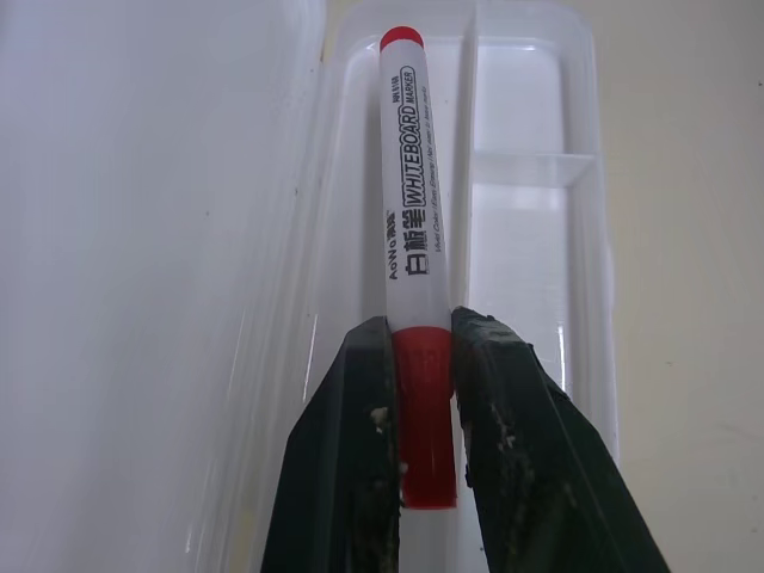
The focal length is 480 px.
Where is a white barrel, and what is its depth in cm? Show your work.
Location: (411, 203)
Opposite edges: (385, 271), (445, 266)
Size in pixels = sqrt((445 - 385)^2 + (271 - 266)^2) = 60 px
Physical size ≈ 1.3 cm
Depth = focal length * physical size / size in pixels = 480 * 1.3 / 60 = 10.4 cm
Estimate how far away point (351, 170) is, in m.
0.156
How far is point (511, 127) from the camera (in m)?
0.160
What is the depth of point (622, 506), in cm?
5.7
